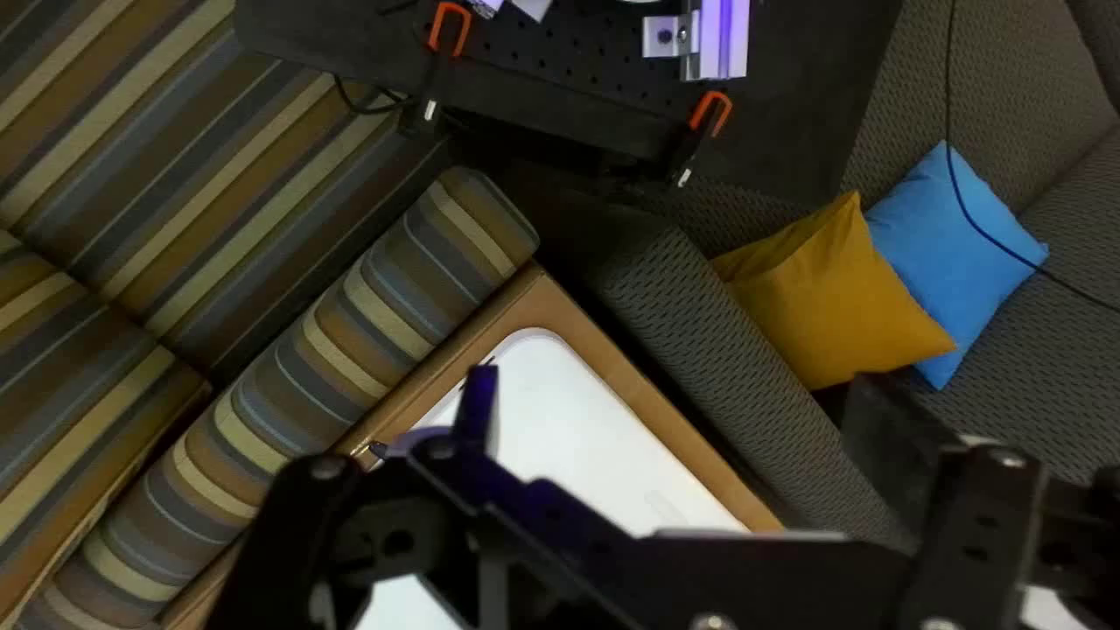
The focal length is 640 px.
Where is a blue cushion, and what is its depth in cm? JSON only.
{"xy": [958, 254], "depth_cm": 92.8}
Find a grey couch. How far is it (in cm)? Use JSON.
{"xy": [690, 350], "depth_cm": 81.3}
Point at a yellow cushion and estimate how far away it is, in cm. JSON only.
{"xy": [841, 302], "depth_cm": 87.6}
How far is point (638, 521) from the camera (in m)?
0.80
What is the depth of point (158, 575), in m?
0.75
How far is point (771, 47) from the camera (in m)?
0.62
